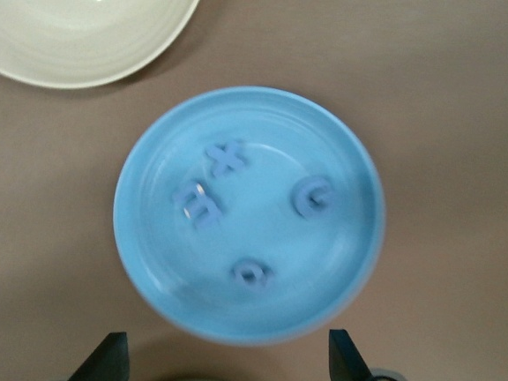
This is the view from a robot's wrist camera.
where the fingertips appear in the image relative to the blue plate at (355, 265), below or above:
Below
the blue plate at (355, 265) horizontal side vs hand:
Right
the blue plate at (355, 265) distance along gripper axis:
0.108 m
